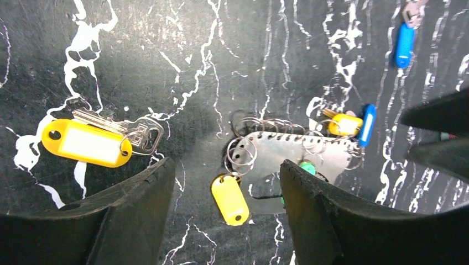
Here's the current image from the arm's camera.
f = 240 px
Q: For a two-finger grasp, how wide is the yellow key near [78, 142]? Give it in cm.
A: Roughly 2.2 cm
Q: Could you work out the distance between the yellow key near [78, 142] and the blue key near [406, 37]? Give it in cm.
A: Roughly 31.9 cm
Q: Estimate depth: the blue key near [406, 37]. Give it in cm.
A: Roughly 25.3 cm
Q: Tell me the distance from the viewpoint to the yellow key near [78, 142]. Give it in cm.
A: Roughly 14.0 cm
